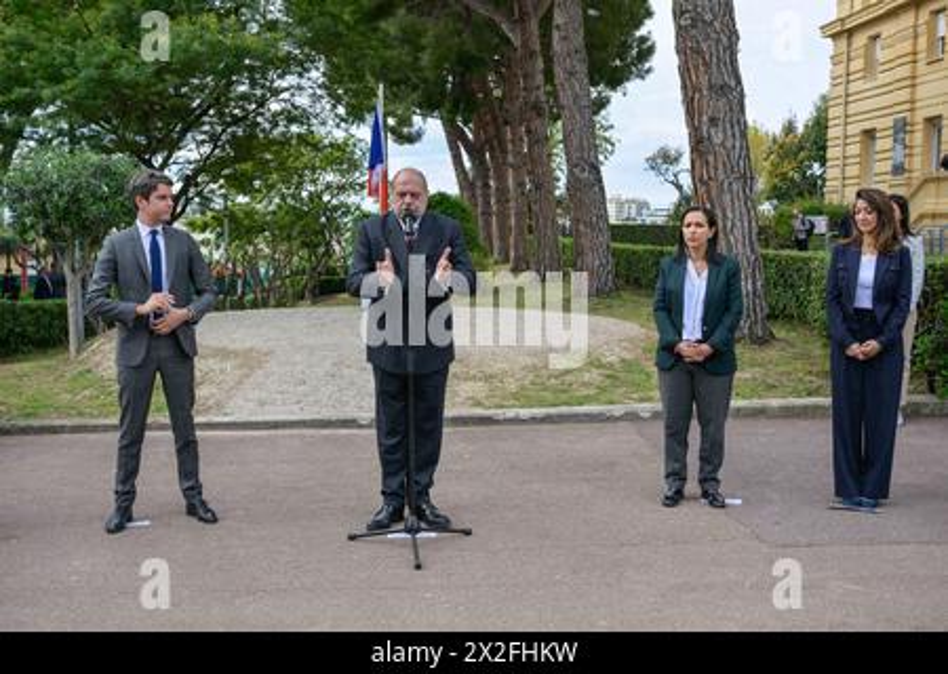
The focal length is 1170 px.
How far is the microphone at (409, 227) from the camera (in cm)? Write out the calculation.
Edge pixels: (412, 213), (407, 245)
Real size across the view ≈ 17.1 cm
Apparent size = sqrt((412 - 407)^2 + (245 - 213)^2) = 32 px
Depth = focal length * real size / apparent size = 1170 * 17.1 / 32 = 625.2 cm
